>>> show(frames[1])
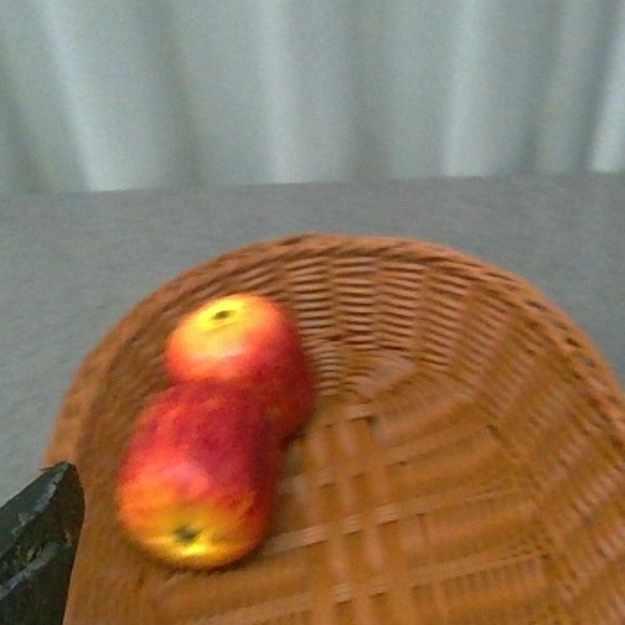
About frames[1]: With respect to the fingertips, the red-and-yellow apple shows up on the left side of the frame.
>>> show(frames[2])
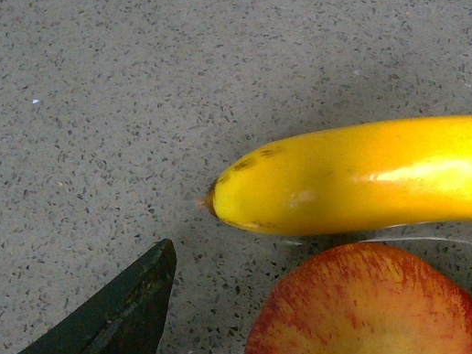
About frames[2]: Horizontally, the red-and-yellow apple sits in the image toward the right.
